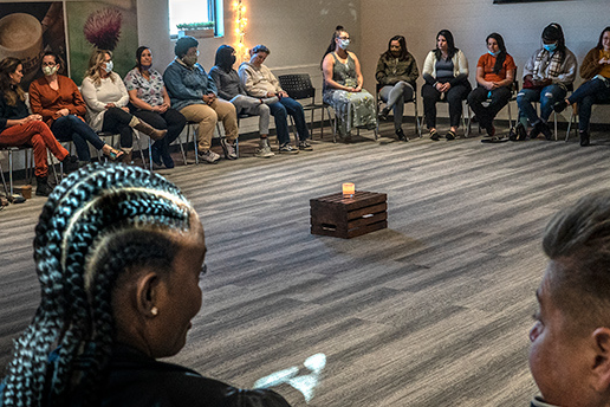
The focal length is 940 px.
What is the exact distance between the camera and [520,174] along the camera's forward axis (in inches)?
331

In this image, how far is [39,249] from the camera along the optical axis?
1099 millimetres

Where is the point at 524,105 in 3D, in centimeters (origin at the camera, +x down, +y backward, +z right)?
(-111, -1093, 246)

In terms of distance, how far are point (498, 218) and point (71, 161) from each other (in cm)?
413

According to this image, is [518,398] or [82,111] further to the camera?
[82,111]

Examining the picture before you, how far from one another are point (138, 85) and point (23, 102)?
1327 millimetres

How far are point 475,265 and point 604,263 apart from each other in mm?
4329

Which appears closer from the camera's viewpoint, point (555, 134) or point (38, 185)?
point (38, 185)

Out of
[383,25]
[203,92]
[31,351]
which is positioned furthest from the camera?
[383,25]

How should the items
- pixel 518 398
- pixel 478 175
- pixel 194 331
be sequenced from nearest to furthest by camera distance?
1. pixel 518 398
2. pixel 194 331
3. pixel 478 175

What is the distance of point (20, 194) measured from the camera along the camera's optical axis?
26.8 ft

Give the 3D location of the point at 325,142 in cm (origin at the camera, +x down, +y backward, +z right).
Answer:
(-73, -1123, 23)

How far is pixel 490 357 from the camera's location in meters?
3.91

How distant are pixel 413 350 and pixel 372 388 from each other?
458mm

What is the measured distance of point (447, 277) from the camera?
5126mm

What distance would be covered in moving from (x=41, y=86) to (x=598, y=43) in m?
6.35

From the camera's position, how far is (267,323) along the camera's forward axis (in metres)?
4.37

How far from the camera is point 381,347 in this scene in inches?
159

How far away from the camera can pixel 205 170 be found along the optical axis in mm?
9238

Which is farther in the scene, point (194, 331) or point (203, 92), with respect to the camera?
point (203, 92)

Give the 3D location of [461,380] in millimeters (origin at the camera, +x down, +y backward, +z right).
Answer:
(670, -3663, 587)

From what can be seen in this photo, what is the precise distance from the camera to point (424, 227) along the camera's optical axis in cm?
633

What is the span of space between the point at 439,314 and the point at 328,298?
0.58 m
